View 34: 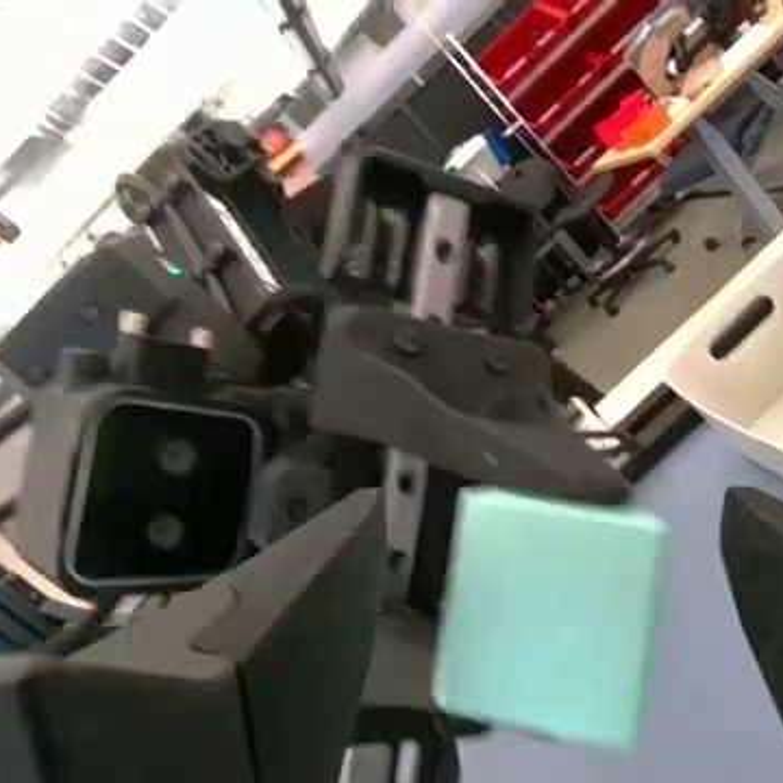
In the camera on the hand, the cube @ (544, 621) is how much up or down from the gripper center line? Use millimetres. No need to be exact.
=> 8 down
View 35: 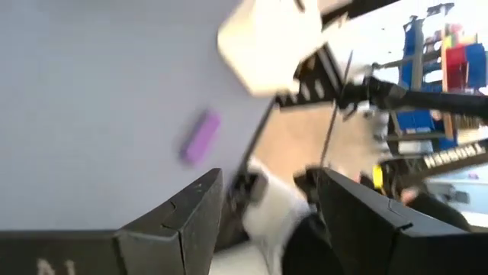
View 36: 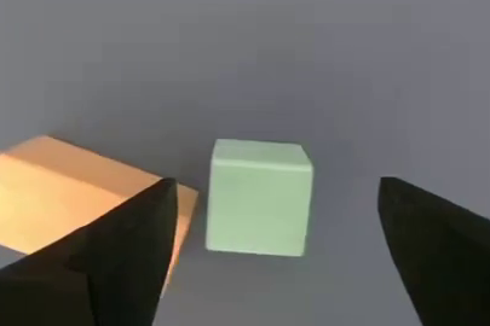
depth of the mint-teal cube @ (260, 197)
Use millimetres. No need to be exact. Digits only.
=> 109
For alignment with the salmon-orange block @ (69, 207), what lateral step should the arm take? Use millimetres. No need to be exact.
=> 61 left
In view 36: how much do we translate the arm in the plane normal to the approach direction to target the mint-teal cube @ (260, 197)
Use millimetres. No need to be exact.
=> 4 left / 1 down
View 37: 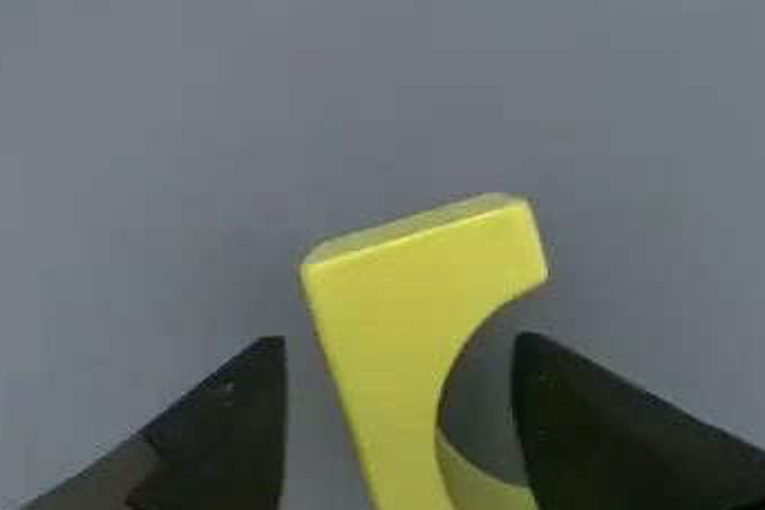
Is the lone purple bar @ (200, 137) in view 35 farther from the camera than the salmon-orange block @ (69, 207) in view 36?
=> Yep.
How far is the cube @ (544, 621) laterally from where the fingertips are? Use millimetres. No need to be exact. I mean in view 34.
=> 2 left
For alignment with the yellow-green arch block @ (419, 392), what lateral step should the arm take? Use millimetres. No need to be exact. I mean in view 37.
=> 1 right
